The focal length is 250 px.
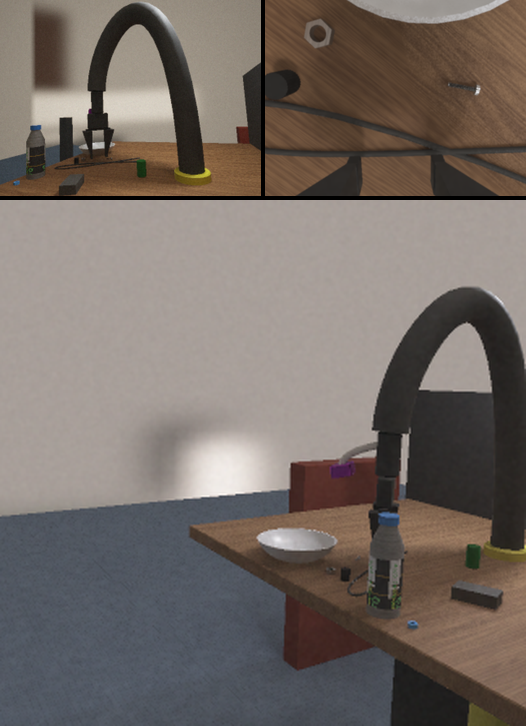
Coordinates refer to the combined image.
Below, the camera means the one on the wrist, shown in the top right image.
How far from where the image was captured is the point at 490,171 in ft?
0.606

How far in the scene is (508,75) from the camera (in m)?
0.171

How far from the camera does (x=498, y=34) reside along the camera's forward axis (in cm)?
16.5

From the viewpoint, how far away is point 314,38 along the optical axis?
0.164 m

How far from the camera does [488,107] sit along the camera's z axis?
175mm

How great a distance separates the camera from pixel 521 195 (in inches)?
7.42

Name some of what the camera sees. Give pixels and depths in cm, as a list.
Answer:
- bolt [468,88]: 16.8 cm
- nut [311,36]: 16.2 cm
- cap [280,84]: 15.2 cm

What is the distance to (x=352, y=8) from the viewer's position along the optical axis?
16.3 cm

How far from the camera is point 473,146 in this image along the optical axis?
0.594 ft
